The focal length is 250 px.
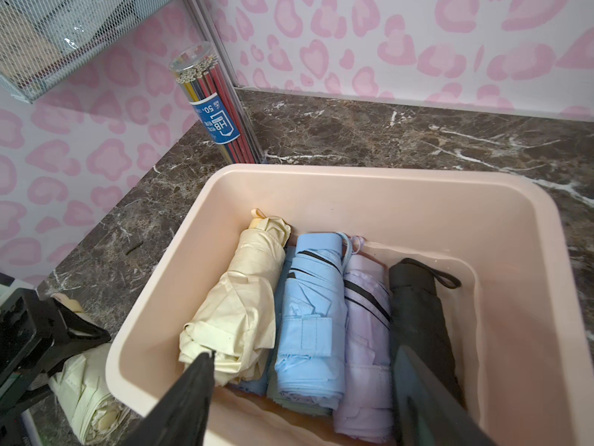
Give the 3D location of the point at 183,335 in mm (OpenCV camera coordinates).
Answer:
(-104, 95, 223)

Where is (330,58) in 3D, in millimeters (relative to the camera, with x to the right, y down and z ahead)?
(71, -323, 530)

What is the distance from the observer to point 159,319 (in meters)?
0.218

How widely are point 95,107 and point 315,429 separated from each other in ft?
2.158

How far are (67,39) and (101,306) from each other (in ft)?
1.301

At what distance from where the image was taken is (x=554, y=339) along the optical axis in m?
0.133

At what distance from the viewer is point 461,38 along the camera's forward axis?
396 millimetres

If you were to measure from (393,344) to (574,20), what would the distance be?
17.46 inches

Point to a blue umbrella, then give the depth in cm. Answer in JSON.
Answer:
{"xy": [313, 309], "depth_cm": 22.9}

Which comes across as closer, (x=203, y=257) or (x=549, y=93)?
(x=203, y=257)

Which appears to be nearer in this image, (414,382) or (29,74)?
(414,382)

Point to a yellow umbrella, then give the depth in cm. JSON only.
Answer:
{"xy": [238, 309], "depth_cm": 21.3}

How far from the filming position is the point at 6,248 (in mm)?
461

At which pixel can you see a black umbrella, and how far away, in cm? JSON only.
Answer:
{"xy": [419, 309], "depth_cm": 24.2}

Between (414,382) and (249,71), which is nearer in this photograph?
(414,382)

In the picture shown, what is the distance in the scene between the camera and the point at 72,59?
1.257 ft

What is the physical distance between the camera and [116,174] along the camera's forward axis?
0.575 meters

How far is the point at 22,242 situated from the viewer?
1.570 feet

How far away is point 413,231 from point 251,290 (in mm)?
169

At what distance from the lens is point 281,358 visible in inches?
8.40

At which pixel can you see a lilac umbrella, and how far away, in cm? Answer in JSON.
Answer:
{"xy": [365, 328], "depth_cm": 23.9}
